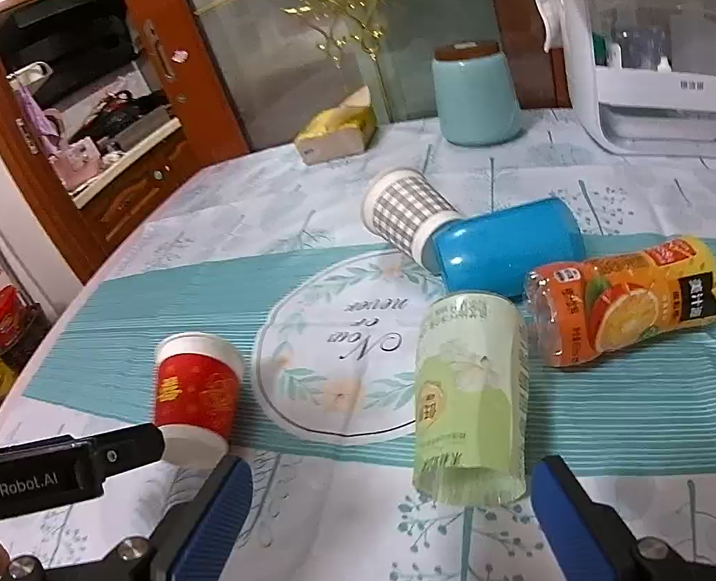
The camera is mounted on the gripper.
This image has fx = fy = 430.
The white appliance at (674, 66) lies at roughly 353 millimetres from the camera.
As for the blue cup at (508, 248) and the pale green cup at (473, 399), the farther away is the blue cup.
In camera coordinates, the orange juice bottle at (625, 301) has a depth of 209 millimetres.
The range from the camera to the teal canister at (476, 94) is 489 millimetres.
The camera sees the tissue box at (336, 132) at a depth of 611 millimetres.
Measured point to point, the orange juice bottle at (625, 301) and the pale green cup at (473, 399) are 111 millimetres apart.
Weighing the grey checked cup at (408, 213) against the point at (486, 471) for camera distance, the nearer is the point at (486, 471).
